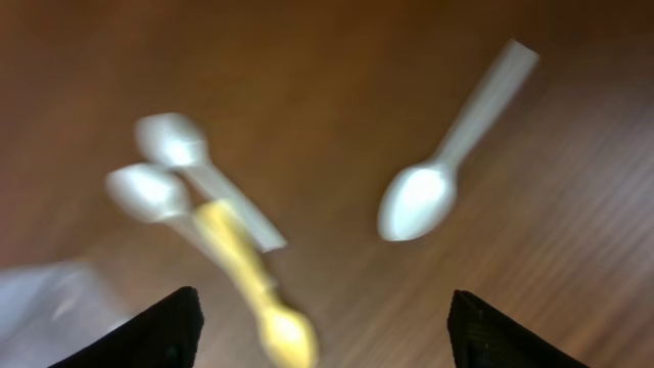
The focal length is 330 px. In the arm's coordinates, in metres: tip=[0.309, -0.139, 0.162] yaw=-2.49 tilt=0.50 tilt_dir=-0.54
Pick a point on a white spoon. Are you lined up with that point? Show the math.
White spoon: at (421, 192)
Going straight down, the gripper lands at: (367, 234)
Error right in the picture ~ 0.041 m
Error up in the picture ~ 0.033 m
Picture right, in the arm's axes = (cos(yaw), sin(yaw)) = (cos(-2.49), sin(-2.49)) = (-0.795, -0.606)
Picture up, in the arm's axes = (-sin(yaw), cos(yaw)) = (0.606, -0.795)
Move = error right * picture right + error up * picture up = 0.041 * (-0.795, -0.606) + 0.033 * (0.606, -0.795) = (-0.013, -0.051) m
Target = tip + move = (0.309, -0.139) + (-0.013, -0.051) = (0.296, -0.190) m
Length of the move = sqrt((-0.013)**2 + (-0.051)**2) = 0.053 m
Lined up (within 0.02 m)? 0.053 >= 0.02, so no
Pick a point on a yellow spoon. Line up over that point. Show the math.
Yellow spoon: at (287, 335)
Going straight down, the gripper lands at: (367, 234)
Error right in the picture ~ -0.065 m
Error up in the picture ~ -0.085 m
Picture right, in the arm's axes = (cos(yaw), sin(yaw)) = (cos(-2.49), sin(-2.49)) = (-0.795, -0.606)
Picture up, in the arm's axes = (-sin(yaw), cos(yaw)) = (0.606, -0.795)
Move = error right * picture right + error up * picture up = -0.065 * (-0.795, -0.606) + (-0.085) * (0.606, -0.795) = (0.000, 0.107) m
Target = tip + move = (0.309, -0.139) + (0.000, 0.107) = (0.309, -0.032) m
Length of the move = sqrt(0.000**2 + 0.107**2) = 0.107 m
Lined up to begin with (within 0.02 m)? 0.107 >= 0.02, so no
